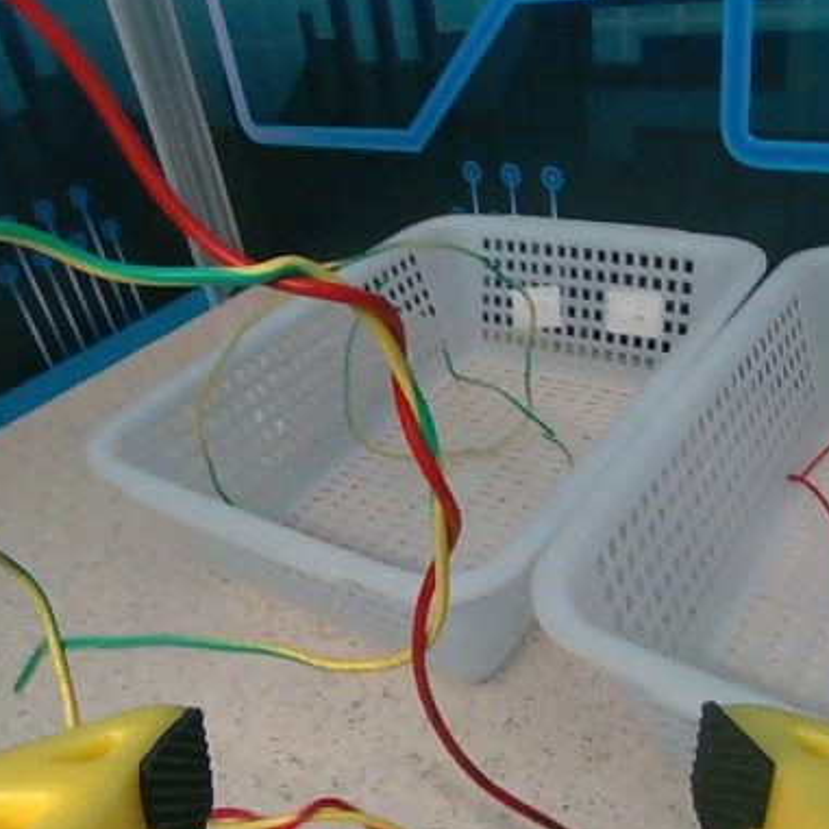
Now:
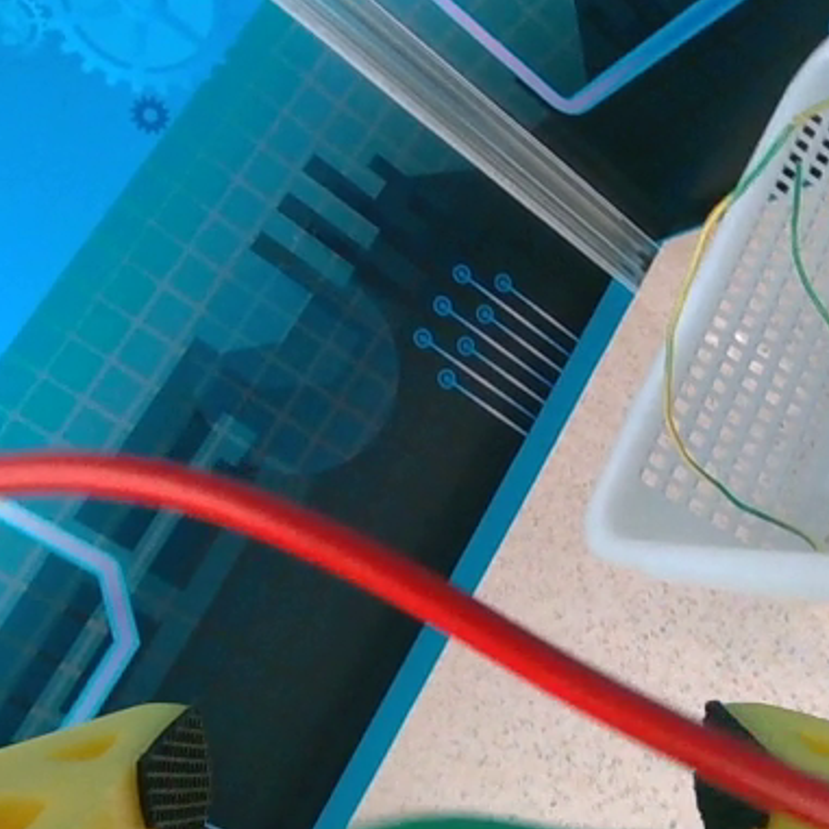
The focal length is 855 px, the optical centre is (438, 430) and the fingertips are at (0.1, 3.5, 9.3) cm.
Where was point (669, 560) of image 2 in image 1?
[150, 489]
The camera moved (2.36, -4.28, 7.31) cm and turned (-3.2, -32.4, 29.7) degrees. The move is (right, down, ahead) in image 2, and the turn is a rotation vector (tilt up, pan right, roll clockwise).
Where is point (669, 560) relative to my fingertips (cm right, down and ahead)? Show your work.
In image 1: (150, 489)
Lens distortion: small
Without the rotation = (150, 489) rotated by (3.2, 32.4, -29.7) degrees = (680, 449)
Shift in y = 449 − 560 = -111 px
Pixels from centre = 449 − 430 = 19 px
Depth = (focal length × move down − pixels from centre × move ahead) / shift = (855 × (-4.28) − 19 × 7.31) / (-111) = (-3659.4 − 138.89) / (-111) = -3798.29 / (-111) = 34.2 cm
Right of the camera = (x − centre x) × depth / focal length = (669 − 438) × 34.2 / 855 = 9.2 cm
Down from the camera = (y − centre y) × depth / focal length = (560 − 430) × 34.2 / 855 = 5.2 cm
From the fingertips = (right, down, depth) − fingertips = (9.2, 5.2, 34.2) − (0.1, 3.5, 9.3) = (9.1, 1.7, 24.9) cm
Between the fingers? no
